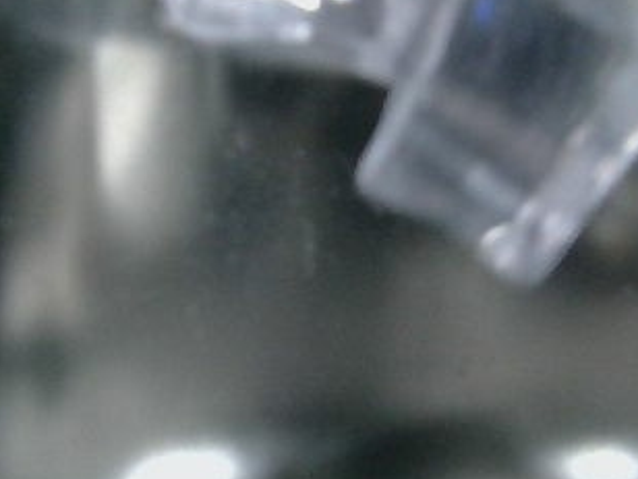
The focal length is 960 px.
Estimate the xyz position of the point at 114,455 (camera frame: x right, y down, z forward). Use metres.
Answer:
(-0.027, 0.028, 0.123)

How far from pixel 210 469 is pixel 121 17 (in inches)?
2.40

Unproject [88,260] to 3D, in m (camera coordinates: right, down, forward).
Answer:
(-0.030, 0.003, 0.125)

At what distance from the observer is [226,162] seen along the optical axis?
12.7 cm

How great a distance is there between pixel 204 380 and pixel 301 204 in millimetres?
26

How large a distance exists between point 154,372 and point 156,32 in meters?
0.046

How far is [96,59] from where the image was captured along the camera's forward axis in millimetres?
127

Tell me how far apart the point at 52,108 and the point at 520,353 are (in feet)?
0.225

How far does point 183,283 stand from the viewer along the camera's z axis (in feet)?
0.410

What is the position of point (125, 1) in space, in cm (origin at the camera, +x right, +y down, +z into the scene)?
(-2.6, -3.1, 13.0)

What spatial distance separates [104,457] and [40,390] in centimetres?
1.2

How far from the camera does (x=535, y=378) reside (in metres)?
0.128

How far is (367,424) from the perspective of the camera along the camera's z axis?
0.396 ft

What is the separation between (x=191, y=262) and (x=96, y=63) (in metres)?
0.029

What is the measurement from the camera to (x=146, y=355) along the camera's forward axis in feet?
0.408

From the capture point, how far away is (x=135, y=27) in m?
0.131

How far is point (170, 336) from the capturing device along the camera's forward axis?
124mm

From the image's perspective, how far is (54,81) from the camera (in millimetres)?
123
